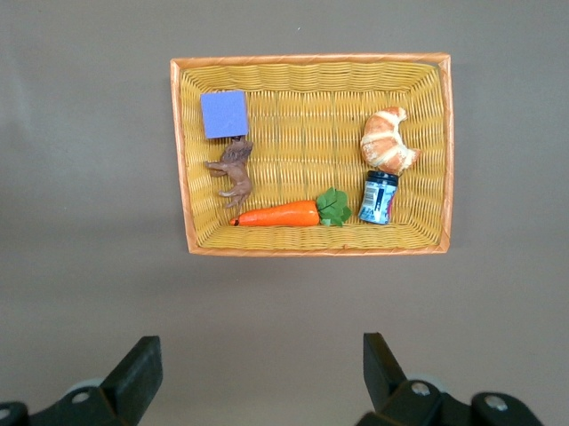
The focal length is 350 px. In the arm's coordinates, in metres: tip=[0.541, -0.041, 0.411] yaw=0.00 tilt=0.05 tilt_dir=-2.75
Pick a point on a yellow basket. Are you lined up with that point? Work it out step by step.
Yellow basket: at (311, 60)
Going straight down, the gripper lands at: (288, 220)
Offset right in the picture ≈ 0.036 m
Offset up in the picture ≈ 0.226 m
Picture right, in the arm's axes = (cos(yaw), sin(yaw)) = (cos(0.00), sin(0.00)) = (1.000, 0.000)
Picture up, in the arm's axes = (-sin(yaw), cos(yaw)) = (0.000, 1.000)
Move = offset right · picture right + offset up · picture up = 0.036 · (1.000, 0.000) + 0.226 · (0.000, 1.000) = (0.036, 0.226) m
Target = tip + move = (0.541, -0.041) + (0.036, 0.226) = (0.577, 0.185) m
Distance to move = √(0.036² + 0.226²) = 0.229 m
Lined up (within 0.02 m)? 0.229 ≥ 0.02, so no
